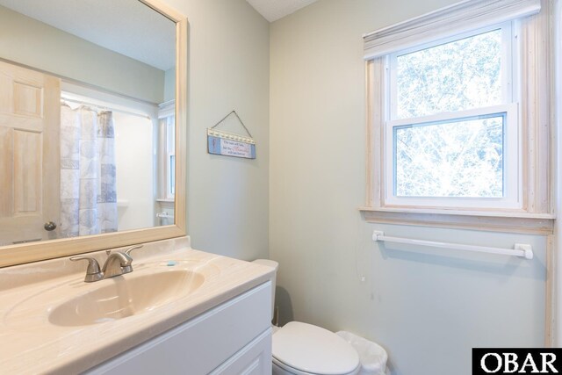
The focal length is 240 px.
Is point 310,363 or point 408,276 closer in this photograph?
point 310,363

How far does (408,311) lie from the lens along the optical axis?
4.34ft

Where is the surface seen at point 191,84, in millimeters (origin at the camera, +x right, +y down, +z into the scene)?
(-466, -537, 1270)

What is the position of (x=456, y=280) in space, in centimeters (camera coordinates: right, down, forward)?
(87, 46, 120)

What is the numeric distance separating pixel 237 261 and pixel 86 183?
2.12ft

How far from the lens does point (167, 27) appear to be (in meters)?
1.16

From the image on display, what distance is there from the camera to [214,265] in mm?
957

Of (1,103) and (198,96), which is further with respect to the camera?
(198,96)

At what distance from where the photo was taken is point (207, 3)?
4.46 ft

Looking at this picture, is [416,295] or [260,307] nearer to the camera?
[260,307]

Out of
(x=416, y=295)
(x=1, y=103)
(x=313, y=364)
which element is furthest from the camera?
(x=416, y=295)

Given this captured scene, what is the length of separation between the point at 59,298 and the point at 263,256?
3.97ft

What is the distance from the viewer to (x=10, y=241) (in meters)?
0.75

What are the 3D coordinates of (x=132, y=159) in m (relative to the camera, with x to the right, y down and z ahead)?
(-0.65, -0.12, 1.05)

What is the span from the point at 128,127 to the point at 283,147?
978 mm

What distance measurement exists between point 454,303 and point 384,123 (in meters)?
1.00

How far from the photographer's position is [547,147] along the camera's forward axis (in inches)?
39.7

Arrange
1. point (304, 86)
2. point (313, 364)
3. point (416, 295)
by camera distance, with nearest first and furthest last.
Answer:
point (313, 364) → point (416, 295) → point (304, 86)

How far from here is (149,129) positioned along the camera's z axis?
1.12m

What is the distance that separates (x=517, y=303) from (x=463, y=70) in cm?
112

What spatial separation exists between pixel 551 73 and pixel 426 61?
50 cm

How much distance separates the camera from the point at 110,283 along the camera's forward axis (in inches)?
32.1

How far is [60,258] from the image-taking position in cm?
82
